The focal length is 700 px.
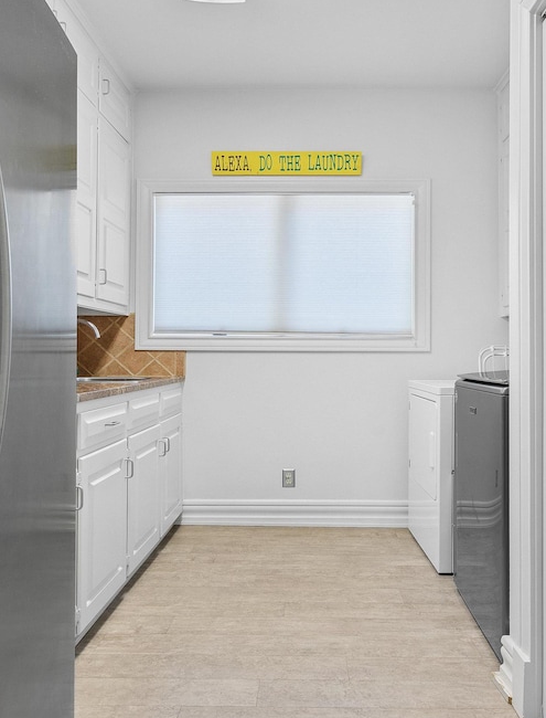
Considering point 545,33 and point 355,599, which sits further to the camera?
point 355,599

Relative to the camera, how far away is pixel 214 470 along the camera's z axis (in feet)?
13.7

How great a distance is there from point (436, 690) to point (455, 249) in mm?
2654

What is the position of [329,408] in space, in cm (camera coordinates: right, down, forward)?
(34, 29, 417)

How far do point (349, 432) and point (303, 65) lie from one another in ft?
6.89

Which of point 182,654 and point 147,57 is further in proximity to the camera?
point 147,57

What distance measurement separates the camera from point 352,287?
419 centimetres

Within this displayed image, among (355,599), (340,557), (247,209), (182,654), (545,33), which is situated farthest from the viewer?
(247,209)

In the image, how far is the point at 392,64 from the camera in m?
3.72

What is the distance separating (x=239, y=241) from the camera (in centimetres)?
420

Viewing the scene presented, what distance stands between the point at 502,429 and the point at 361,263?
2.17 meters

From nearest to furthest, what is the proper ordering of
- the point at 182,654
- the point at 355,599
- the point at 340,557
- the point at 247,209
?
1. the point at 182,654
2. the point at 355,599
3. the point at 340,557
4. the point at 247,209

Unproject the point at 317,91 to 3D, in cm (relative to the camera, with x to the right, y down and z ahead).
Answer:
(26, -160, 410)

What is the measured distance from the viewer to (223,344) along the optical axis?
4.17 m

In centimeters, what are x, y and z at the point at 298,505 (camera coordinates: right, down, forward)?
(15, 86, 416)

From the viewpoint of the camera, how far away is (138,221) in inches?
164

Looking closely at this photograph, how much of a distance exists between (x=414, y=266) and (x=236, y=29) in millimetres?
1677

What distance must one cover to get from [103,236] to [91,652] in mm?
2016

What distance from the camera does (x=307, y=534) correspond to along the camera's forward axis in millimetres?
3988

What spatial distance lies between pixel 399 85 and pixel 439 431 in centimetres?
210

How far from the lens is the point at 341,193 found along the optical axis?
4148 mm

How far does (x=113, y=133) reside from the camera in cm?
370

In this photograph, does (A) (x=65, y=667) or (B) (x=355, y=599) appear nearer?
(A) (x=65, y=667)
